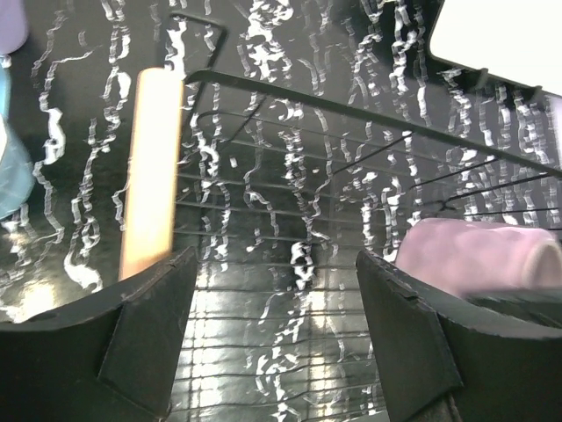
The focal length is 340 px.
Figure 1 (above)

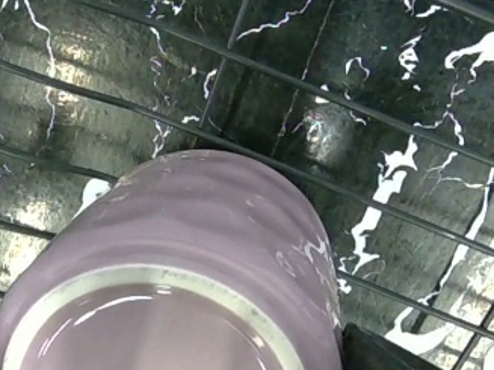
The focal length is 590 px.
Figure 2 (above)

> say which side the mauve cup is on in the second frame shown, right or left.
Left
